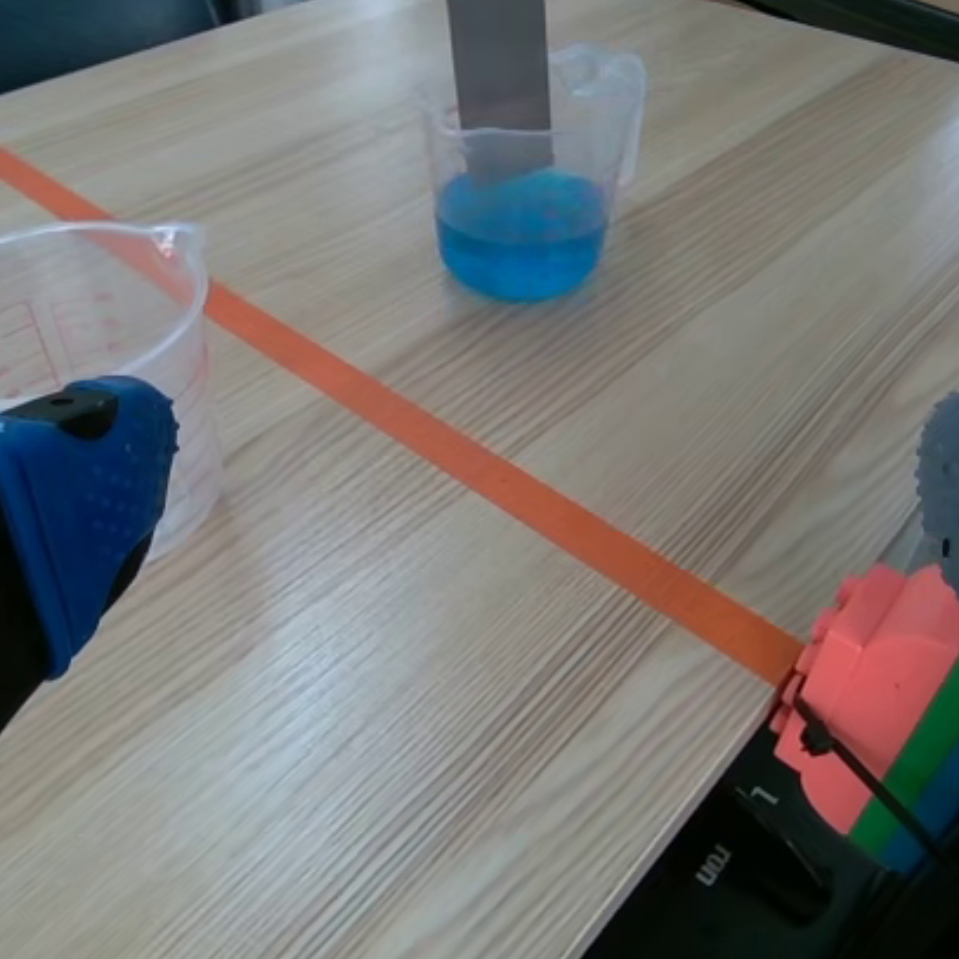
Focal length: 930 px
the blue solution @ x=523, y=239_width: 7.3 centimetres.
